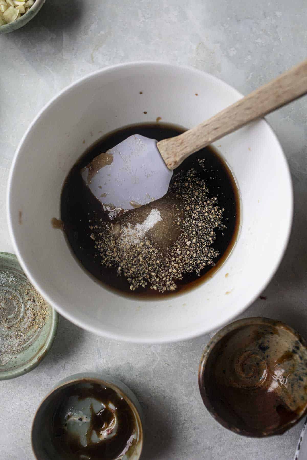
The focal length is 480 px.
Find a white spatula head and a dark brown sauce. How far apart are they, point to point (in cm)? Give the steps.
White spatula head: pixel (128, 174), depth: about 35.3 cm
Dark brown sauce: pixel (87, 203), depth: about 36.6 cm
Difference in the image plane: about 3.8 cm
Depth difference = 36.6 - 35.3 = 1.3 cm
Distance = sqrt(difference in the image plane^2 + depth difference^2) = sqrt(3.8^2 + 1.3^2) = 4.0 cm
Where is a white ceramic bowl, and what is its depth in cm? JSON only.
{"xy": [108, 115], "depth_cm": 35.5}
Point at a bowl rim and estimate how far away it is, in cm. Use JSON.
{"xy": [132, 336], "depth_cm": 31.4}
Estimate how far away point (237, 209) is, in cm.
35.8
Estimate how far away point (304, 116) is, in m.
0.37
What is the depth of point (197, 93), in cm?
32.9
